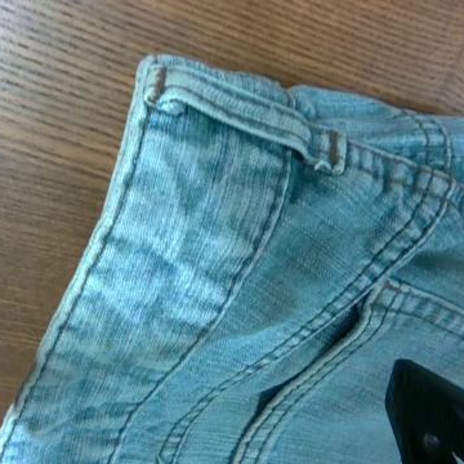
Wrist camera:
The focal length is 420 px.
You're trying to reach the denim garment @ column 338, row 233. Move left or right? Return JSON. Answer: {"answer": "right"}
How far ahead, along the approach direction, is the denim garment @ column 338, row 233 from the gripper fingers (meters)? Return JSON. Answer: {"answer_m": 0.054}
